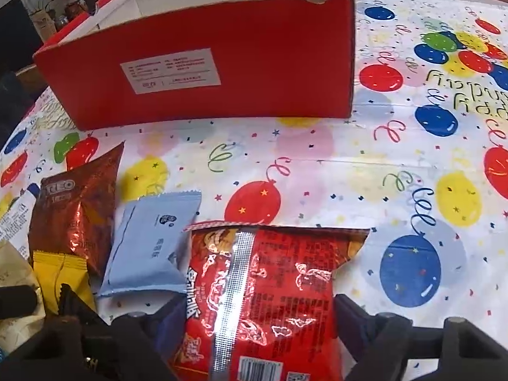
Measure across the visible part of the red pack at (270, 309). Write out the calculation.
Actual size ≈ 6.5 cm
Edge pixels: (187, 297), (334, 319)
Size in the image = √((334 − 187)² + (319 − 297)²) = 149 px
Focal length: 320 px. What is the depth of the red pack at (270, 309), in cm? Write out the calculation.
Depth = focal length × actual size / size in the image = 320 × 6.5 / 149 = 14.0 cm
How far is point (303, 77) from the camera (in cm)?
21.3
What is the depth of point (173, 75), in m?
0.22
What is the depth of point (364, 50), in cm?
29.6
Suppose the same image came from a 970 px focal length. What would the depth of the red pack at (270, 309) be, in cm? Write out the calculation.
Depth = focal length × actual size / size in the image = 970 × 6.5 / 149 = 42.3 cm
